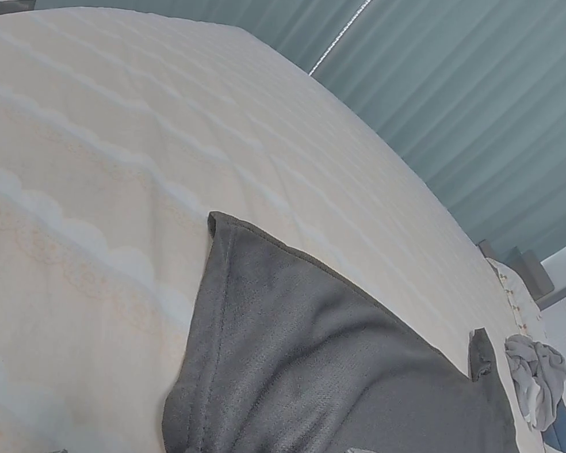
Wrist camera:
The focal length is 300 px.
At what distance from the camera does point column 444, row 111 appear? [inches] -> 57.2 in
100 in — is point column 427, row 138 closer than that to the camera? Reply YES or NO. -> YES
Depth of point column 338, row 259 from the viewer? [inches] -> 11.0 in
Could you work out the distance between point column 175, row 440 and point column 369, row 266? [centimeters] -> 26.9 cm
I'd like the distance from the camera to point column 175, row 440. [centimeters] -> 8.9 cm
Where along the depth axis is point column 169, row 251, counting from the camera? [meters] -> 0.157 m
